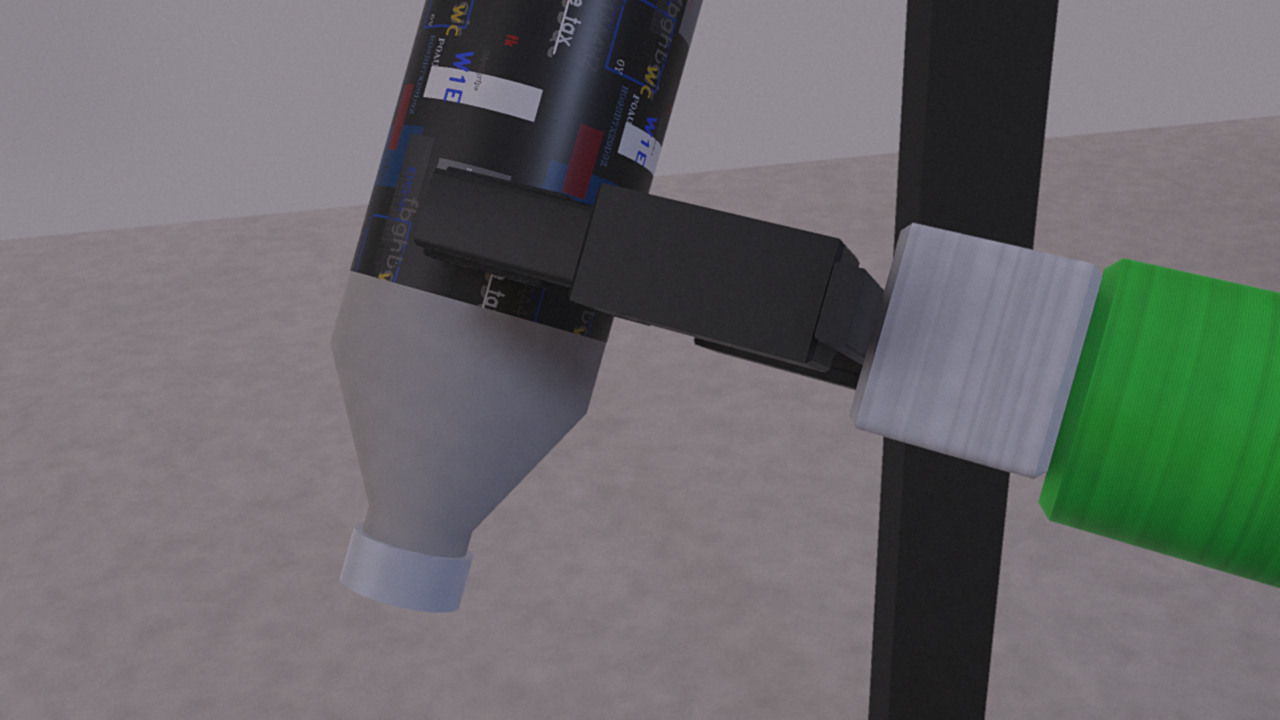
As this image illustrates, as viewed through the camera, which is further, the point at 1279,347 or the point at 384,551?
the point at 384,551

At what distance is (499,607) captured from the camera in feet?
6.565

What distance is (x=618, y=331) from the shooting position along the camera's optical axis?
119.47 inches

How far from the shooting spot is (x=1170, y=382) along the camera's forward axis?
22.7 centimetres

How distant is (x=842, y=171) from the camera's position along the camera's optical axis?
4.267 meters

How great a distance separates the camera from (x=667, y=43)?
0.286 metres

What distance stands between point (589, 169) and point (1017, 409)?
0.355ft

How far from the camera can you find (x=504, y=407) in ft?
0.906

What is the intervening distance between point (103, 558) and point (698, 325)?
219.6 cm

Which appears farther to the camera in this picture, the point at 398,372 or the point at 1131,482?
the point at 398,372

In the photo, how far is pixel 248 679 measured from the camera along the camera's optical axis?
1.855 m

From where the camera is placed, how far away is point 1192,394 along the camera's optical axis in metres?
0.226

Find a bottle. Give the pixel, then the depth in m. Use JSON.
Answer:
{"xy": [468, 337], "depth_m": 0.271}

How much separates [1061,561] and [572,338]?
6.415ft

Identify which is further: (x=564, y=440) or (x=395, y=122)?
(x=564, y=440)

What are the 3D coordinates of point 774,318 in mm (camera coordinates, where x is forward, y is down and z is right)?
(223, -8, 24)

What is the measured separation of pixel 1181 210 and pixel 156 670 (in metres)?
3.168

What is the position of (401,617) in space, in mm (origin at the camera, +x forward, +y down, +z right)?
(1985, 414, -383)
